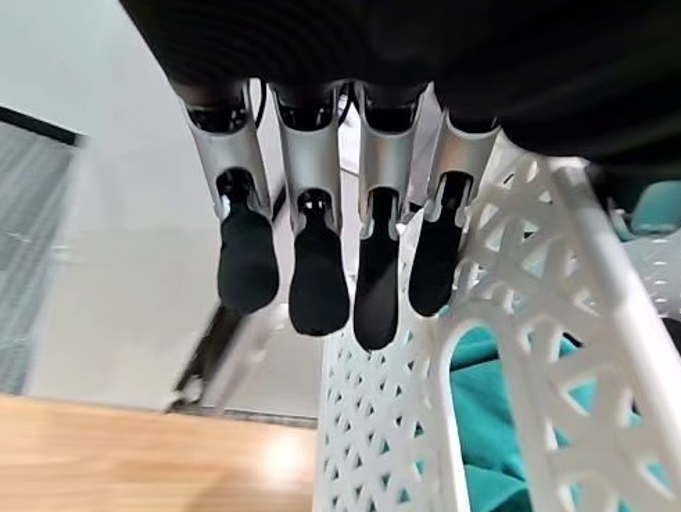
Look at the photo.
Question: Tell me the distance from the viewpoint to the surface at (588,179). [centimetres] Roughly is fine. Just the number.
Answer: 9

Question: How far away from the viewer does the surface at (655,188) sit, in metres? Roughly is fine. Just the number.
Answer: 0.08

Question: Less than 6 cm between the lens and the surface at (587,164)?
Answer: No

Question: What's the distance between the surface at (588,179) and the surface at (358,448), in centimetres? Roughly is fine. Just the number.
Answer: 11

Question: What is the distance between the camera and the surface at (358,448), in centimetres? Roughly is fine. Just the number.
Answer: 15

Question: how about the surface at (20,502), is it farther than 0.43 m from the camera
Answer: No

